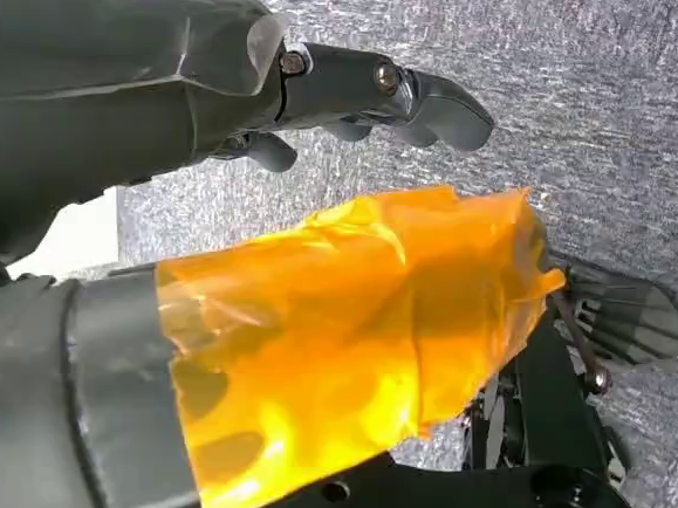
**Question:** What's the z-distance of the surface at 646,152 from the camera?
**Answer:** Somewhere near 49.6 cm.

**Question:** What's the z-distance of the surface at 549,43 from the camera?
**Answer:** Somewhere near 53.7 cm.

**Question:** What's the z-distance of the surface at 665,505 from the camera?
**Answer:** Somewhere near 55.6 cm.

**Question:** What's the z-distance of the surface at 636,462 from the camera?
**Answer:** Somewhere near 56.7 cm.

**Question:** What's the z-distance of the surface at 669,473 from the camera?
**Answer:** Somewhere near 54.6 cm.

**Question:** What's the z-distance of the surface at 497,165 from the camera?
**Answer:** Somewhere near 60.6 cm.

